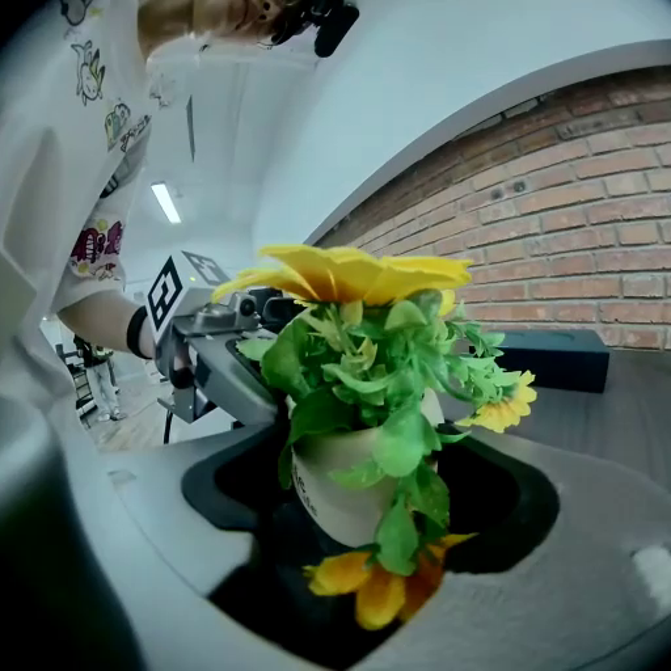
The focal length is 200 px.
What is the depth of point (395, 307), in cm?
7.1
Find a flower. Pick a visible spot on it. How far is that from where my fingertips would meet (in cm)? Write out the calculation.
Where the fingertips would meet: at (350, 423), depth: about 10.7 cm
Flower: at (337, 273), depth: about 6.7 cm
Ahead = object depth - fingertip depth = 6.7 - 10.7 = -4.0 cm
Right of the fingertips: about -0.2 cm
Down from the fingertips: about -7.3 cm
Distance = sqrt(ahead^2 + right^2 + down^2) = sqrt((-4.0)^2 + (-0.2)^2 + (-7.3)^2) = 8.3 cm
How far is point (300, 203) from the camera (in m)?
1.233
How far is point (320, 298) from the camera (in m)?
0.074
